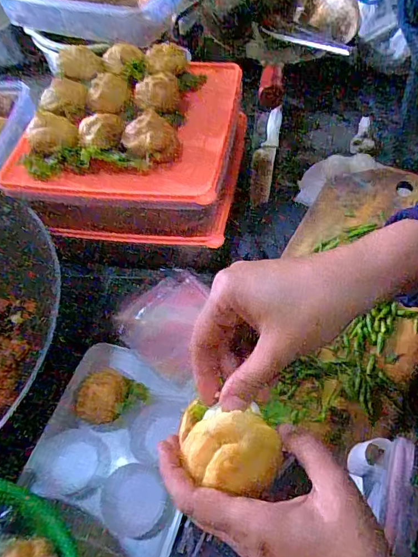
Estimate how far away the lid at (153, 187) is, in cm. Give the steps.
Endpoints: (6, 159), (225, 171)
Actual span ≈ 30.5 cm
Apparent span = √((225 - 6)² + (171 - 159)²) = 219 px
Focal length ≈ 420 px
Distance = focal length × actual span / apparent span = 420 × 30.5 / 219 = 58.5 cm
